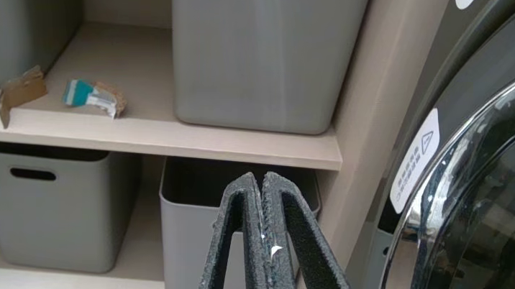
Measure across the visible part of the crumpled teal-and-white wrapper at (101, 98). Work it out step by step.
Physical size ≈ 9.2 cm
Endpoints: (66, 89), (123, 105)
Size in pixels = sqrt((123 - 66)^2 + (105 - 89)^2) = 59 px
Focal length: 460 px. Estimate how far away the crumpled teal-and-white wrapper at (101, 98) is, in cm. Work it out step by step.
Distance = focal length * physical size / size in pixels = 460 * 9.2 / 59 = 71.7 cm
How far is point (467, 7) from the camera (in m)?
0.370
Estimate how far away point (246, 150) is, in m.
0.690
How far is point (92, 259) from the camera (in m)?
0.984
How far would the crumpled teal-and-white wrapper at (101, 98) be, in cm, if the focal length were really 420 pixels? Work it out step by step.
Distance = focal length * physical size / size in pixels = 420 * 9.2 / 59 = 65.5 cm
